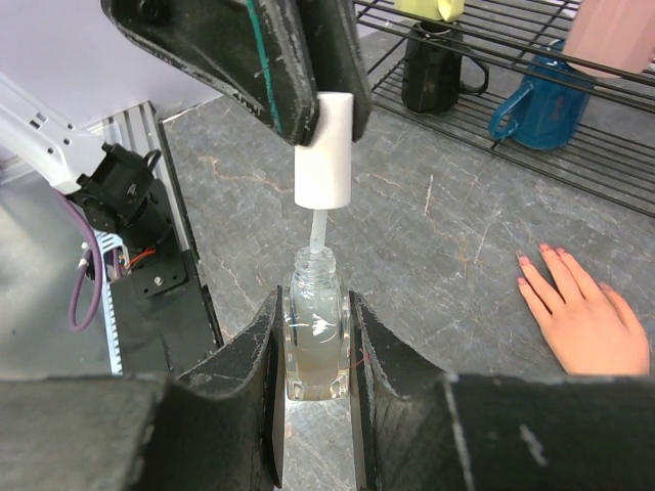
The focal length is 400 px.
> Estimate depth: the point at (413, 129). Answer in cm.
59.2
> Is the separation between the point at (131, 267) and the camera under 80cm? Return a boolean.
true
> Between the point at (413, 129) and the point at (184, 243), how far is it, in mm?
369
